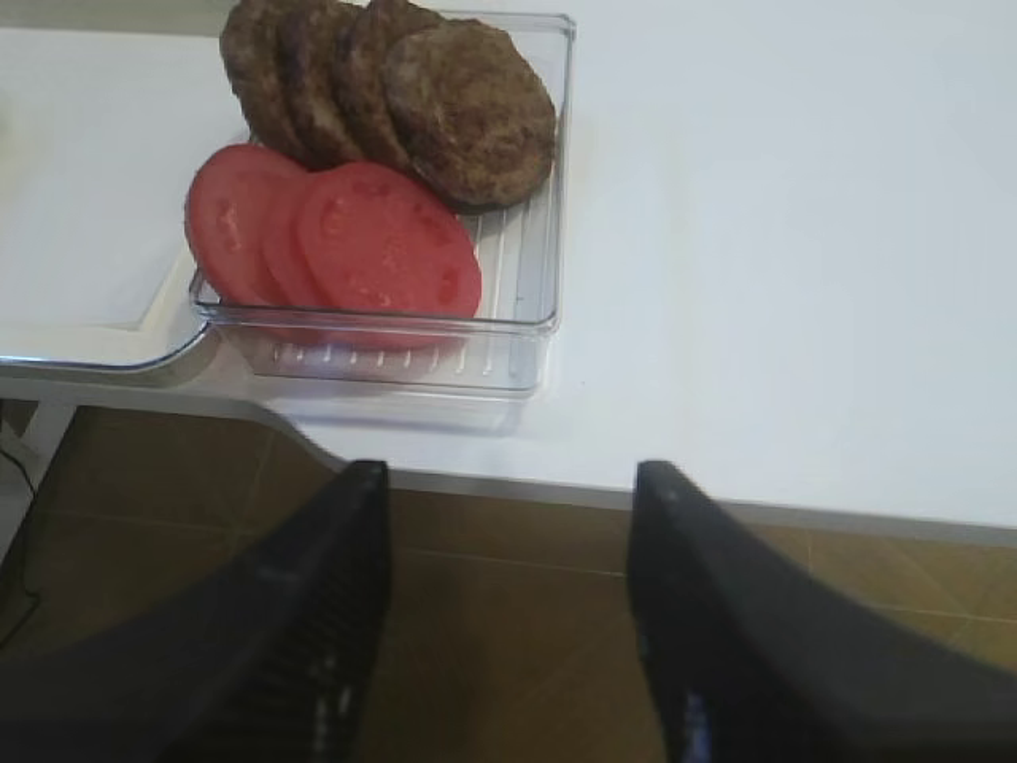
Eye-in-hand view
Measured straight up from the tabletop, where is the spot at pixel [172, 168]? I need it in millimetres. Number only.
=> 0
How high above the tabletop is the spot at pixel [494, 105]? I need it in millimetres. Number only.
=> 36
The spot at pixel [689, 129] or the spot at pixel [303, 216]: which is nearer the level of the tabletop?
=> spot at pixel [689, 129]
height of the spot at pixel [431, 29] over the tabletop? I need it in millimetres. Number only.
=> 65
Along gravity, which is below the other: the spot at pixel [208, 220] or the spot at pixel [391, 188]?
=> spot at pixel [391, 188]
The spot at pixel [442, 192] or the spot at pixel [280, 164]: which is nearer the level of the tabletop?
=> spot at pixel [442, 192]
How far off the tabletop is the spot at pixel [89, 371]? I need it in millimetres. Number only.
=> 22
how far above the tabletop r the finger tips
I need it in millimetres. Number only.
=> 151
